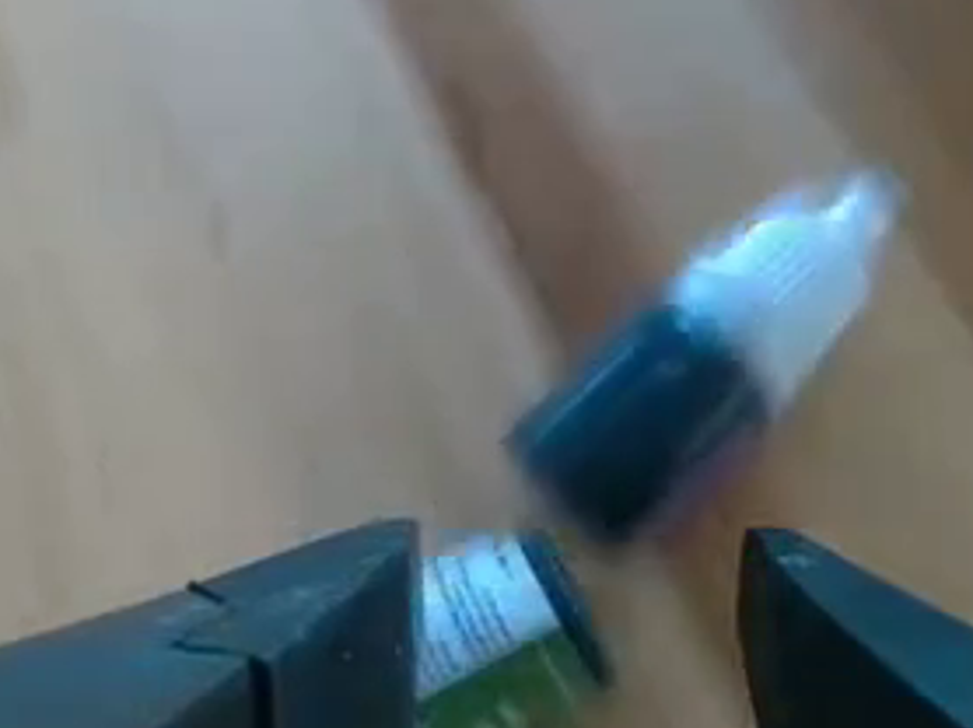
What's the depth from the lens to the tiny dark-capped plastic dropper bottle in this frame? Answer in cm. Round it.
11

